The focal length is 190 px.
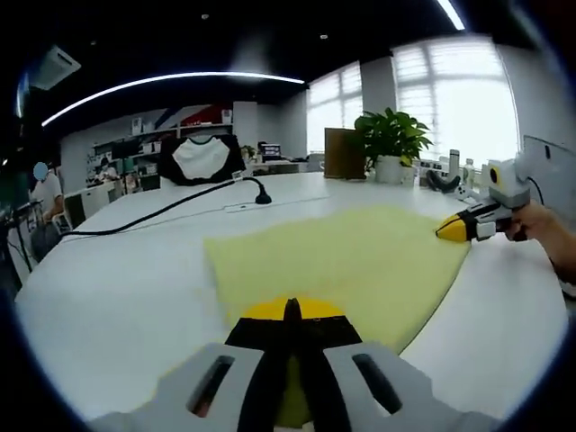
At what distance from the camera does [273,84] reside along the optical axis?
4.119 meters

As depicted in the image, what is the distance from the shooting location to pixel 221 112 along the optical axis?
4.323 metres

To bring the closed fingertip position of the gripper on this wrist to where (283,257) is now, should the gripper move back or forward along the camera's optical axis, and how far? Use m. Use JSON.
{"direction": "forward", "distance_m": 0.064}

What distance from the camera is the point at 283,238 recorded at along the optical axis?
23.3 cm

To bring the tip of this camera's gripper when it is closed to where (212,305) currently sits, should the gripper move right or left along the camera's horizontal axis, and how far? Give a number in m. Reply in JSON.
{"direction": "left", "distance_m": 0.061}

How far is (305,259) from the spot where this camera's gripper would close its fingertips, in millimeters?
60

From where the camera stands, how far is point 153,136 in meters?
3.586

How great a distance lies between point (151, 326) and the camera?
8.9 cm

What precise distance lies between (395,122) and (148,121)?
5.561 metres

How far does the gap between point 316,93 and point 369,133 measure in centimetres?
360.9

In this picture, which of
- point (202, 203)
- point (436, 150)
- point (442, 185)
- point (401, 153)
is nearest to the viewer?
point (202, 203)

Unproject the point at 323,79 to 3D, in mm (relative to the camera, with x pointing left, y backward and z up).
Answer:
(-615, -3280, 2864)

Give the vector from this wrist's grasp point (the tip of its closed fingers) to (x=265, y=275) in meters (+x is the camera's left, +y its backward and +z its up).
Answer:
(0.023, -0.033, -0.004)

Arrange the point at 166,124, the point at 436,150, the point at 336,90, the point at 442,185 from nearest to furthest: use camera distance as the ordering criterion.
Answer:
the point at 442,185, the point at 436,150, the point at 336,90, the point at 166,124

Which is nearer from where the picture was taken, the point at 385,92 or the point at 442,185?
the point at 442,185

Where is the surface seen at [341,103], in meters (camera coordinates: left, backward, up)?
(-0.877, -3.044, 2.074)

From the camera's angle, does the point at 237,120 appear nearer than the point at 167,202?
No

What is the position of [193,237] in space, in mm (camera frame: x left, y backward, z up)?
(147, -244, -34)

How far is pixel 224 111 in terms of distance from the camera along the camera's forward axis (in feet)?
13.942

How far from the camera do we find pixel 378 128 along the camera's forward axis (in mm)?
713

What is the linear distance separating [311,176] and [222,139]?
55.2 centimetres

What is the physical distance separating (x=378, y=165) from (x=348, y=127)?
2659 millimetres

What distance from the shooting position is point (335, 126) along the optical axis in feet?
10.919

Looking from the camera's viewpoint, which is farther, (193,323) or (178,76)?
(178,76)

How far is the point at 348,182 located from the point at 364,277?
682mm

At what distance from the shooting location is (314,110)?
12.357 feet

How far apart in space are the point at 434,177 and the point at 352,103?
9.193ft
